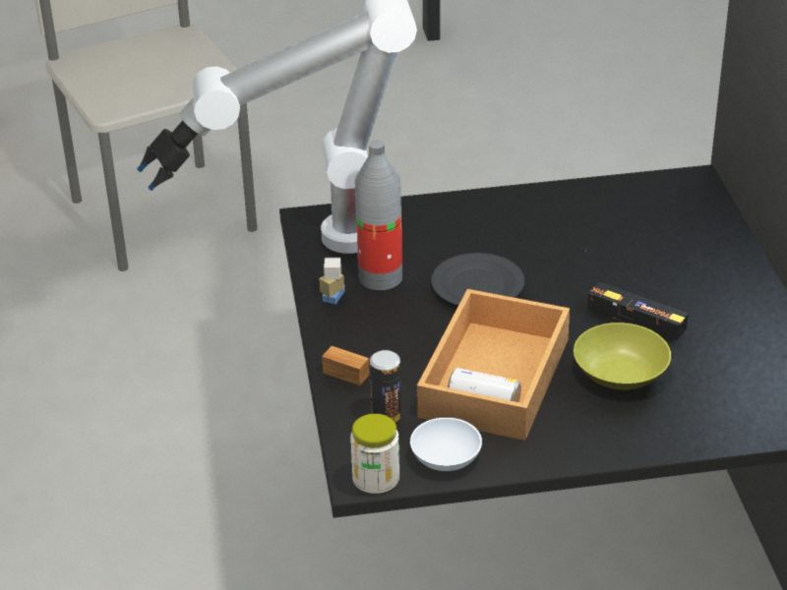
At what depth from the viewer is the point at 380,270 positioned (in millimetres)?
3215

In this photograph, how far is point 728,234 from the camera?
3373mm

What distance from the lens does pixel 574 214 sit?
11.296 ft

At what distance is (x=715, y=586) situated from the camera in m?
3.44

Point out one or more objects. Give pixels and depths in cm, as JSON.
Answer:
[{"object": "bottle", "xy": [379, 220], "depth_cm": 314.4}, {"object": "can", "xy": [386, 384], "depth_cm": 285.8}]

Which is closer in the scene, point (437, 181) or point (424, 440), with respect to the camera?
point (424, 440)

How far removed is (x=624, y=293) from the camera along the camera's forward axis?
3154 millimetres

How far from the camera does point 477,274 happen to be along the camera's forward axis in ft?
10.73

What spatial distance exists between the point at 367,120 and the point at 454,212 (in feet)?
1.19

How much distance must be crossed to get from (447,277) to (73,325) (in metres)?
1.34

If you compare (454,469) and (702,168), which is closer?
(454,469)

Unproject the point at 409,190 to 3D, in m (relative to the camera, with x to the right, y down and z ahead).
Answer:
(0.047, -0.300, 4.691)

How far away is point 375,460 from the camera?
2.73 m

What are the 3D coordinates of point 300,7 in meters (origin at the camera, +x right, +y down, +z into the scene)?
(-0.320, -0.990, 5.629)

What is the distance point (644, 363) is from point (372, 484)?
1.977ft

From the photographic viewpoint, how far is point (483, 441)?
2.88m

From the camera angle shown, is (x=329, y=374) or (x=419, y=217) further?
(x=419, y=217)

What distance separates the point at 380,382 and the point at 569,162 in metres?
2.08
